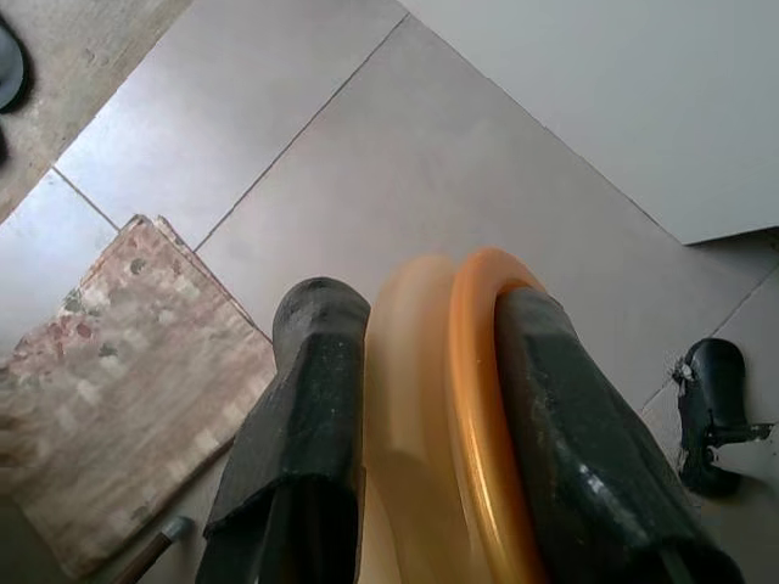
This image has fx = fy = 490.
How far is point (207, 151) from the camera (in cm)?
69.9
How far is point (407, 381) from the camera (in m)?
0.076
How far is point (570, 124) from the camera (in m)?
0.608
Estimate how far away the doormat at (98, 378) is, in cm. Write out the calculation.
Real span ≈ 30.4 cm
Endpoints: (45, 324), (192, 476)
Span in the image = √((192 - 45)² + (476 - 324)²) = 211 px
Depth = focal length × real span / span in the image = 490 × 30.4 / 211 = 70.6 cm
